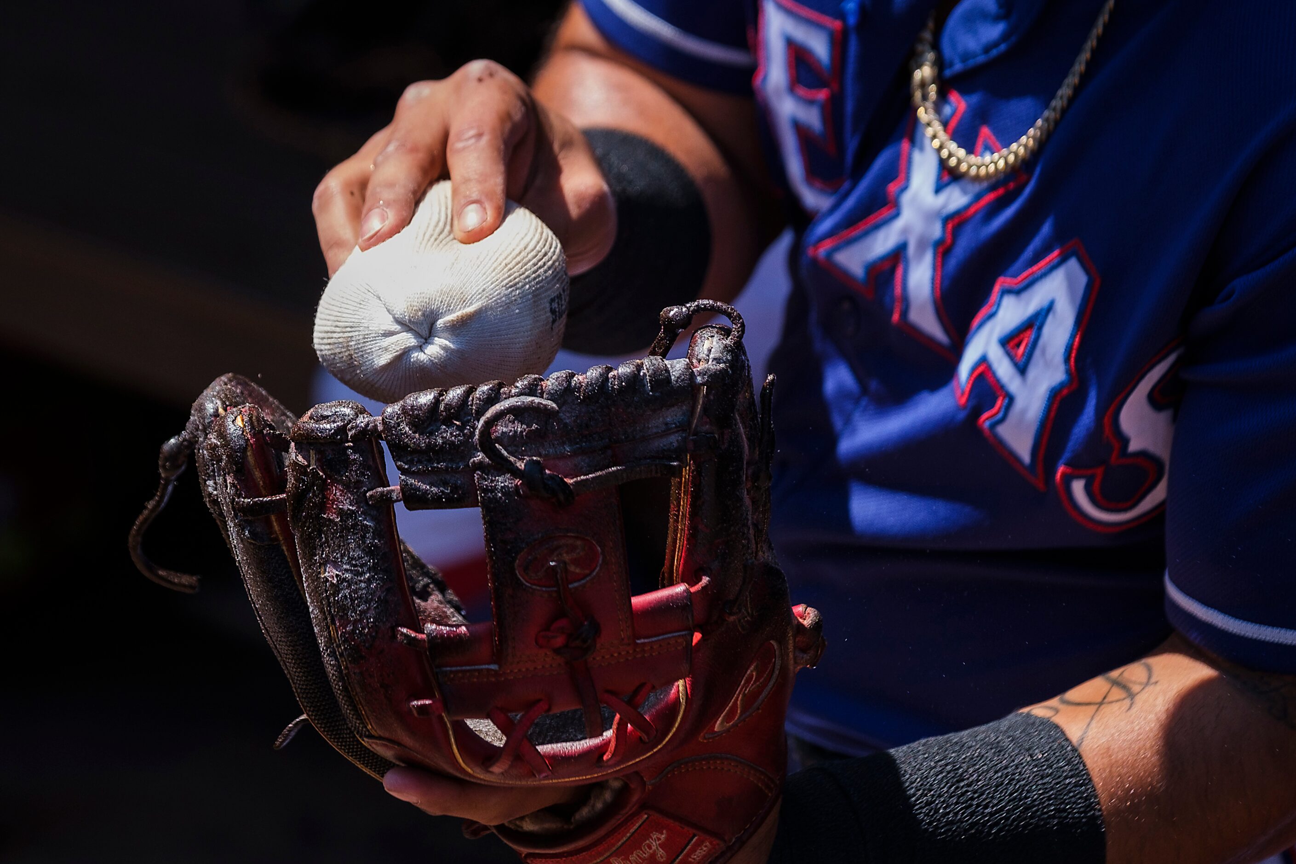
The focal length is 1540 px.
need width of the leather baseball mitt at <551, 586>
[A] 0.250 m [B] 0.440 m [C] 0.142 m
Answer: A
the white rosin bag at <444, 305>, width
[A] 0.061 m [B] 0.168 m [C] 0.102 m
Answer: C
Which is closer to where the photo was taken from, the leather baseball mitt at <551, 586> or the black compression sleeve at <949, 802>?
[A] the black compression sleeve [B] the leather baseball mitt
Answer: B
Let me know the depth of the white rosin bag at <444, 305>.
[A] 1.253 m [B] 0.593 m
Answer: B
